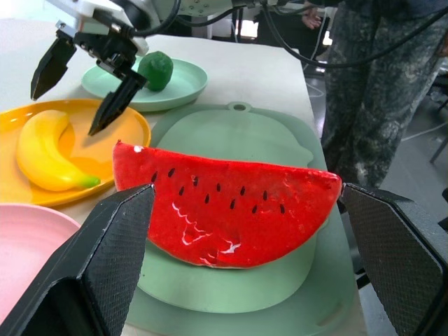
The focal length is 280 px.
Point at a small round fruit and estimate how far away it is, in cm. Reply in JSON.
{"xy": [155, 70], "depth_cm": 41.2}
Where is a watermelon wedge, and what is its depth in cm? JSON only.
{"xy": [225, 213], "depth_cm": 18.8}
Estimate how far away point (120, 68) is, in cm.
29.2
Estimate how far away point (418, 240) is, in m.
0.064
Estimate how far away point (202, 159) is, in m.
0.185
